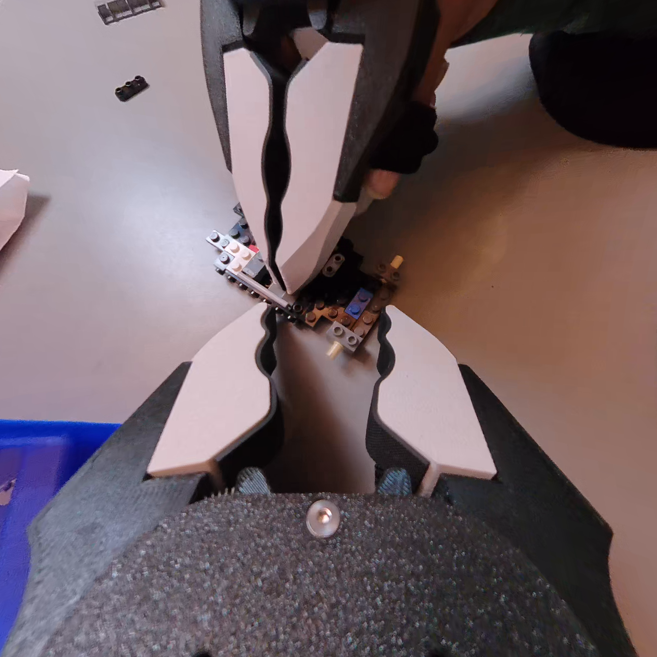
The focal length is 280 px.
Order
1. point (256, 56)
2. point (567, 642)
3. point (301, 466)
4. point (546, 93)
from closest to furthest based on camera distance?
point (567, 642), point (256, 56), point (301, 466), point (546, 93)

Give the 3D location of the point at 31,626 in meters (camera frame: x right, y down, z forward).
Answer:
(-0.043, 0.043, 0.040)

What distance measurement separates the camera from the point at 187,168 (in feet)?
0.588

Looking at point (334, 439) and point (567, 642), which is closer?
point (567, 642)

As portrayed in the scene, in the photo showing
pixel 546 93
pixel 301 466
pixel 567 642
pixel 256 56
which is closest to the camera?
pixel 567 642

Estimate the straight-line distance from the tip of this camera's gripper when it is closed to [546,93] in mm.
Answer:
210

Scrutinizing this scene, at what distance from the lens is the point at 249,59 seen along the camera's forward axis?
9.8 centimetres

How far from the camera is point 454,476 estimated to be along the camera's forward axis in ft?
0.198

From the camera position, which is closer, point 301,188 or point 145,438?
point 145,438

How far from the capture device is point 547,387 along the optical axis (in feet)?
0.443

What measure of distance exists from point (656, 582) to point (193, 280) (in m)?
0.251

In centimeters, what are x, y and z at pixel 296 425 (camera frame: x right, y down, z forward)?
(-1.6, 4.7, 13.3)

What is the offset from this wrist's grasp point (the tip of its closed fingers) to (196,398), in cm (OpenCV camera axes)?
(-3.6, 2.9, -6.7)

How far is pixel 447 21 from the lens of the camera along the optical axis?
0.308ft

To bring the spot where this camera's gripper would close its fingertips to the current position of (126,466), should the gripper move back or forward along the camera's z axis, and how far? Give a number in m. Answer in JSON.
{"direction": "back", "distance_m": 0.084}

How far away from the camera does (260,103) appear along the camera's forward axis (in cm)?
10.2

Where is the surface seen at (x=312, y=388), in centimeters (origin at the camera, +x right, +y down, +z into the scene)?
(-0.8, 3.0, 13.8)

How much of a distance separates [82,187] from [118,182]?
0.075 ft

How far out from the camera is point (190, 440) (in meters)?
0.065

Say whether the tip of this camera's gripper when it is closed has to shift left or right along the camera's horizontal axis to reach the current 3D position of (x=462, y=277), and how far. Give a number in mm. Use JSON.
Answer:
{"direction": "right", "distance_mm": 76}

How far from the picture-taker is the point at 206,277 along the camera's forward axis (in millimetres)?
157

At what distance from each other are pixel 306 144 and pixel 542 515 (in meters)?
0.120

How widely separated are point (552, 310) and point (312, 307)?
127 mm

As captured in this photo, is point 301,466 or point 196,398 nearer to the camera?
point 196,398

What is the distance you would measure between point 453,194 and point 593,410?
0.136 m

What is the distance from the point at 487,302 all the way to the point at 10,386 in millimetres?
253

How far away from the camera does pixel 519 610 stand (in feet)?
0.130
